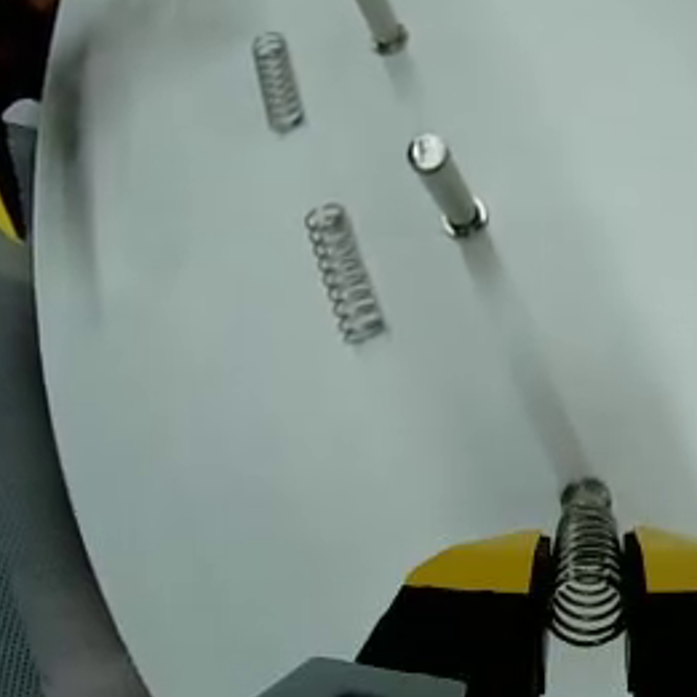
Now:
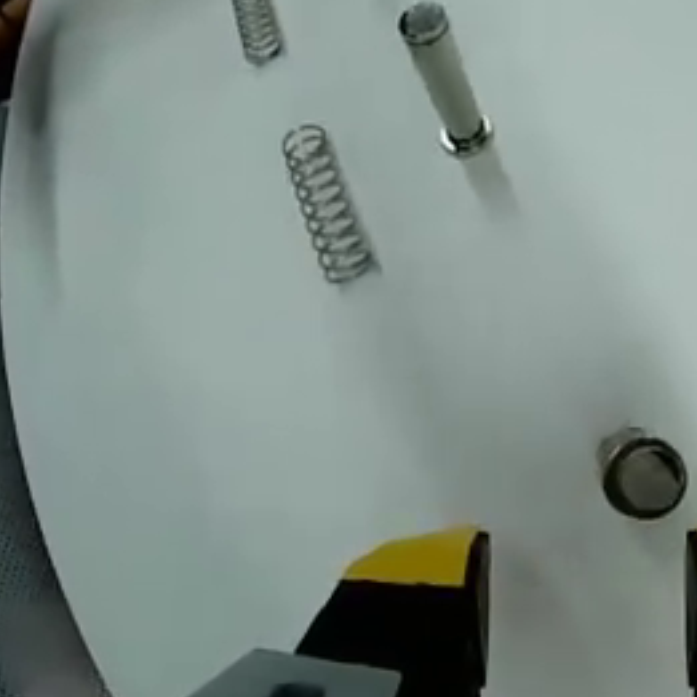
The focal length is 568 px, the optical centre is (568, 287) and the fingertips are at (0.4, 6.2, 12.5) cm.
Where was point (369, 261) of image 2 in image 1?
[380, 324]
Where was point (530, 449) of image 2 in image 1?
[523, 490]
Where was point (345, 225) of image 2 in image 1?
[361, 289]
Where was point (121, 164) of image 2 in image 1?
[155, 209]
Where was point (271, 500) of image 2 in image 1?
[298, 524]
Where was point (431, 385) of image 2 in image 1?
[437, 434]
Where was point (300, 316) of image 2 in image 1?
[318, 367]
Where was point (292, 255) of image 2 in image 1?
[312, 313]
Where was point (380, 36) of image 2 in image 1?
[391, 115]
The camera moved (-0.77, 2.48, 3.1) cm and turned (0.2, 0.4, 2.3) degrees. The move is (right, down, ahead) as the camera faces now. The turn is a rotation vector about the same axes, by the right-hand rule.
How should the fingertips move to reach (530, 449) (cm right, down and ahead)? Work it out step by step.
In image 1: (523, 490)
Lens distortion: too large to triangulate
Estimated depth: about 14.8 cm
Right of the camera: about -1.0 cm
Down from the camera: about 4.4 cm
From the fingertips = (right, down, depth) - fingertips = (-1.0, 4.4, 14.8) - (0.4, 6.2, 12.5) = (-1.4, -1.8, 2.3) cm
Between the fingers? no
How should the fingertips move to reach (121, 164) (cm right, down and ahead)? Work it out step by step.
In image 1: (155, 209)
Lens distortion: too large to triangulate
Estimated depth: about 17.7 cm
Right of the camera: about -18.6 cm
Down from the camera: about -5.1 cm
From the fingertips = (right, down, depth) - fingertips = (-18.6, -5.1, 17.7) - (0.4, 6.2, 12.5) = (-19.0, -11.3, 5.2) cm
Between the fingers? no
